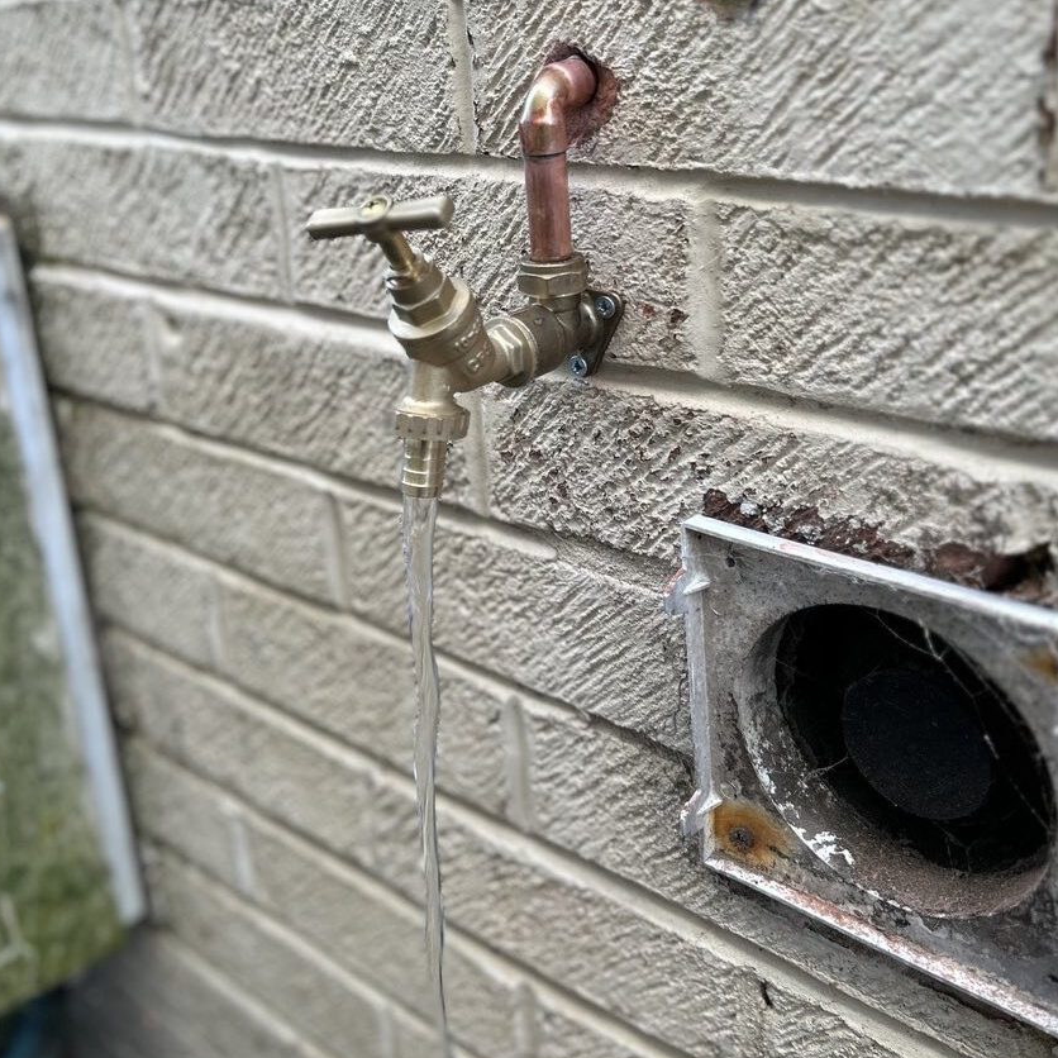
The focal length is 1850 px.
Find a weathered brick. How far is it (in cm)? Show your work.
Pixel: (795, 76)
Opposite edges: (475, 60), (1049, 85)
Span in the image = √((1049 − 475)² + (85 − 60)²) = 575 px
Real span ≈ 19.2 cm
Depth = focal length × real span / span in the image = 1850 × 19.2 / 575 = 61.8 cm
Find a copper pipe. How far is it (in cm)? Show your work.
Pixel: (551, 152)
Opposite edges: (542, 261), (558, 61)
Span in the image = √((558 − 542)² + (261 − 61)²) = 201 px
Real span ≈ 7.3 cm
Depth = focal length × real span / span in the image = 1850 × 7.3 / 201 = 67.2 cm
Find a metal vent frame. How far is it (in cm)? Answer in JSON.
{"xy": [820, 861], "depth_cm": 69.5}
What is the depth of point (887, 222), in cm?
61.6
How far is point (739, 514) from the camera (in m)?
0.682
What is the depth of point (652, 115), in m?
0.665
